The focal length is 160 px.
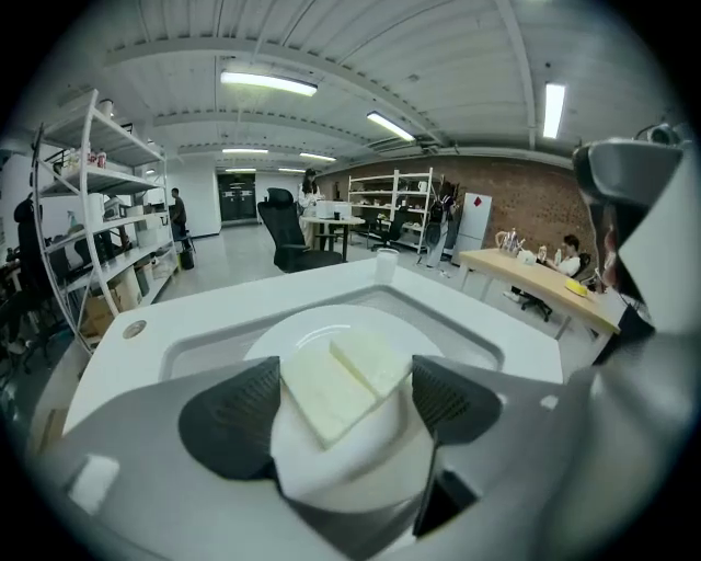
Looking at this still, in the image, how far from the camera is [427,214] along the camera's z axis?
3.178 m

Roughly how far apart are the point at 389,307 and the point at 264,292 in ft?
0.827

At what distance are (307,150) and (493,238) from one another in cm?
540.2

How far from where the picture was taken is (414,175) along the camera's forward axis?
306.4cm

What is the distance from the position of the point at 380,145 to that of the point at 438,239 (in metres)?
2.720

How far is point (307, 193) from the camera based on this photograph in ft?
7.756

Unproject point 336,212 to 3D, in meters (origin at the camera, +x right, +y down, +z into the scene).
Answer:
(-0.153, -0.862, 2.057)

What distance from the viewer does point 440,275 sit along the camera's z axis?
252.2 cm

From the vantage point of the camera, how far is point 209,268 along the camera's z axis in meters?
2.147

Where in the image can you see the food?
(348, 384)

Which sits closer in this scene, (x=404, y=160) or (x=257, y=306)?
(x=257, y=306)

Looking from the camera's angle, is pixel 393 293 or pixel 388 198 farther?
pixel 388 198

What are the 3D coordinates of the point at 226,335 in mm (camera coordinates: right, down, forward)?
(-158, 75, 178)

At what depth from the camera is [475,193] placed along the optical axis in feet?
8.834

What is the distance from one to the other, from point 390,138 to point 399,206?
1.627 m

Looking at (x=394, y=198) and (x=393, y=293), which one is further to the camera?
(x=394, y=198)

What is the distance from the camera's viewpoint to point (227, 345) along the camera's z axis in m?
0.168

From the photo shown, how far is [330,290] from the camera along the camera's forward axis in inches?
13.41
